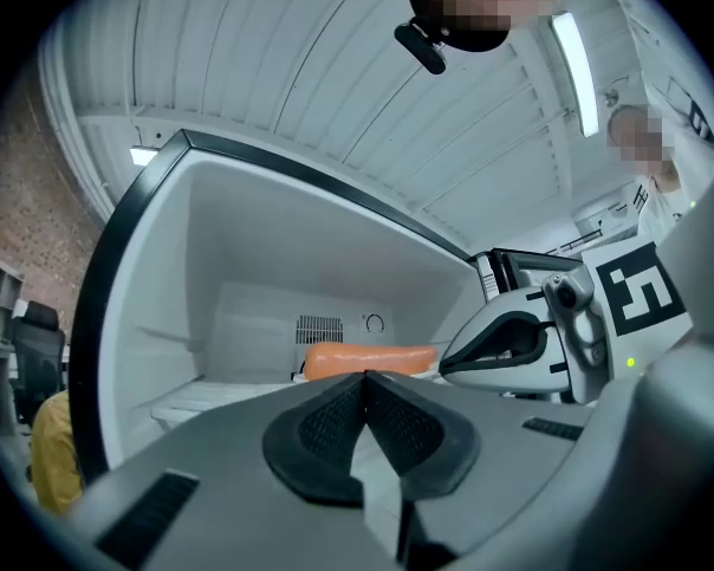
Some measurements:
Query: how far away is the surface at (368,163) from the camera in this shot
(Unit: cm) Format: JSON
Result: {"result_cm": 163.9}
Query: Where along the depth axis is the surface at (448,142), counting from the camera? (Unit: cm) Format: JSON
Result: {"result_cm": 135.1}
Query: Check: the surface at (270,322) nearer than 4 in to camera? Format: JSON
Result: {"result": false}
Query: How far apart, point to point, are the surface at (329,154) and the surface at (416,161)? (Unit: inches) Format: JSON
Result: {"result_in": 35.4}
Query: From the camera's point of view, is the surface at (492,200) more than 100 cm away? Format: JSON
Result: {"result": true}
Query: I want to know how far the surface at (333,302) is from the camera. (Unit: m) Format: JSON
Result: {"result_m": 0.318}
